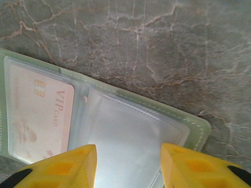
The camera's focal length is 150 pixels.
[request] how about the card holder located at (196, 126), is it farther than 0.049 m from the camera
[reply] Yes
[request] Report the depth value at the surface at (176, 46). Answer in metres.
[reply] It's roughly 0.082 m from the lens.
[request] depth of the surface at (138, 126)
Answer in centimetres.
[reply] About 10.1 cm from the camera.
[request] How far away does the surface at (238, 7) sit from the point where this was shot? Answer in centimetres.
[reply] It's 7.0 cm away.
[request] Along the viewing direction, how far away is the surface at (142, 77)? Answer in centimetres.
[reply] 9.3 cm from the camera.
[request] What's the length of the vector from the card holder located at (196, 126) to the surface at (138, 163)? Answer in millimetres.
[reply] Roughly 48 mm.
